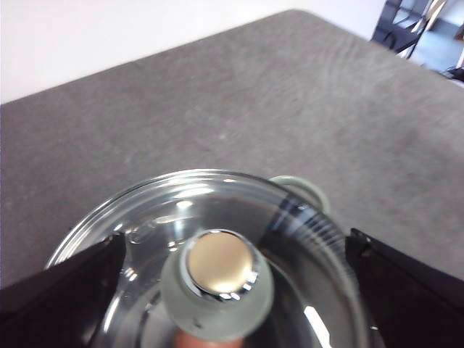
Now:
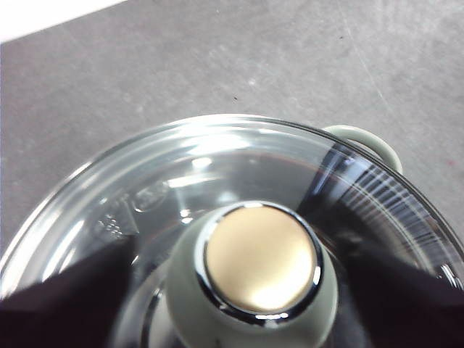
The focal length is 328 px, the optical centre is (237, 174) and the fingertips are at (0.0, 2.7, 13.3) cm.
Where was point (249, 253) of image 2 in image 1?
[215, 262]
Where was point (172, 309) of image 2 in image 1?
[166, 301]
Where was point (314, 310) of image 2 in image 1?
[254, 297]
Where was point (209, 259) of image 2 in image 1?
[189, 263]
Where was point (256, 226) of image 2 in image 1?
[220, 245]
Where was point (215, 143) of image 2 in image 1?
[193, 191]
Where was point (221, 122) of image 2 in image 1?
[196, 174]
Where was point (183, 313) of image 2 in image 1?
[172, 303]
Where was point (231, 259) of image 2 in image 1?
[204, 265]
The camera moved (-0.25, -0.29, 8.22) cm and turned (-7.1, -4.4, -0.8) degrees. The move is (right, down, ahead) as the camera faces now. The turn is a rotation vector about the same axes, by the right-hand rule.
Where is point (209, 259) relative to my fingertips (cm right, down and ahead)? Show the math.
Match in image 1: (189, 263)
Lens distortion: small
Corrected for the turn = (189, 263) rotated by (7.1, 4.4, 0.8) degrees = (214, 220)
Shift in y = 220 − 259 = -39 px
Pixels from centre = 220 − 174 = 46 px
Depth = (focal length × move down − pixels from centre × move ahead) / shift = (328 × (-0.29) − 46 × 8.22) / (-39) = (-95.12 − 378.12) / (-39) = -473.24 / (-39) = 12.1 cm
Right of the camera = (x − centre x) × depth / focal length = (209 − 237) × 12.1 / 328 = -1.0 cm
Down from the camera = (y − centre y) × depth / focal length = (259 − 174) × 12.1 / 328 = 3.1 cm
Offset = (right, down, depth) − fingertips = (-1.0, 3.1, 12.1) − (0.0, 2.7, 13.3) = (-1.0, 0.4, -1.2) cm
Would closing now pinch that exact spot? yes
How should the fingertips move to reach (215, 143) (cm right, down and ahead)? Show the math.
Match in image 1: (193, 191)
Lens distortion: small
Corrected for the turn = (193, 191) rotated by (7.1, 4.4, 0.8) degrees = (218, 150)
Shift in y = 150 − 143 = 7 px, too small to triangulate
Estimated depth ≈ 22.4 cm
Right of the camera = (x − centre x) × depth / focal length = (215 − 237) × 22.4 / 328 = -1.5 cm
Down from the camera = (y − centre y) × depth / focal length = (143 − 174) × 22.4 / 328 = -2.1 cm
Offset = (right, down, depth) − fingertips = (-1.5, -2.1, 22.4) − (0.0, 2.7, 13.3) = (-1.5, -4.8, 9.1) cm
Would closing now pinch that exact spot? no
